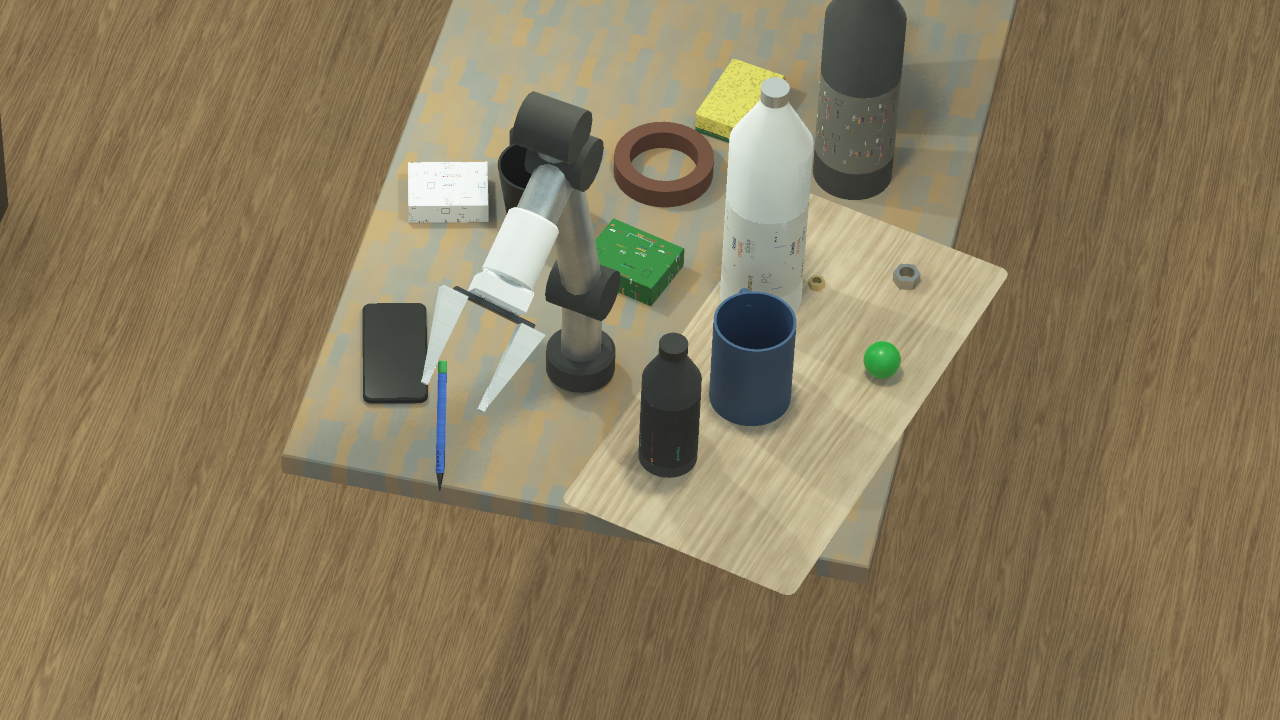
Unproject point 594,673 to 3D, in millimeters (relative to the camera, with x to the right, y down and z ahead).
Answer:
(-55, 380, 5991)

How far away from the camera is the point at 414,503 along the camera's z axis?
6.170 m

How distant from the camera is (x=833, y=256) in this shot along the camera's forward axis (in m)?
5.371

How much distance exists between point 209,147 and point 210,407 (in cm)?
47.1

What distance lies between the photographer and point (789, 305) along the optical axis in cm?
529.0

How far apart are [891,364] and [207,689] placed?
3.753 feet

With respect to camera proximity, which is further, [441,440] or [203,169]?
[203,169]

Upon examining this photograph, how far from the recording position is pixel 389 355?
17.190 ft

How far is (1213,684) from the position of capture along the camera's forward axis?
6009 millimetres

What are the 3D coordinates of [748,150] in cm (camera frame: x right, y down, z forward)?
(11.3, -21.7, 512.9)

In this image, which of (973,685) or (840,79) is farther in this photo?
(973,685)

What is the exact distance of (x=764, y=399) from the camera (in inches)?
203.51

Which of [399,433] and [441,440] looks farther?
[399,433]

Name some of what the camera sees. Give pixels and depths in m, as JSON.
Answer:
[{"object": "pen", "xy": [441, 421], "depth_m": 4.865}, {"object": "phone", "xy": [394, 353], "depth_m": 5.242}]

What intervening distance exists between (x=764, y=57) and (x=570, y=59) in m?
0.219

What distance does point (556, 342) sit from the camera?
522.3 cm

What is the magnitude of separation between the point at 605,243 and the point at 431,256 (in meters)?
0.190

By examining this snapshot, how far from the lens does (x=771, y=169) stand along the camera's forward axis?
512.7 centimetres
